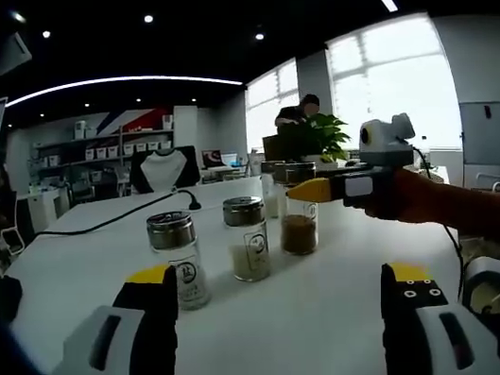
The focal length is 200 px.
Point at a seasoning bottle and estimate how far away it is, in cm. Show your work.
Position in the image: (243, 212)
Edge pixels: (229, 241), (267, 236)
Span in the image = sqrt((267 - 229)**2 + (241 - 236)**2) = 38 px
Actual span ~ 4.0 cm
Depth = focal length * actual span / span in the image = 200 * 4.0 / 38 = 21.1 cm
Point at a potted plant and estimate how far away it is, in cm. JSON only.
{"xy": [315, 139], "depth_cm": 94.9}
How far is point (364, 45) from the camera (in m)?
2.059
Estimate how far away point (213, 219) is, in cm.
43.4
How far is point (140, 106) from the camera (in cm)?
390.9
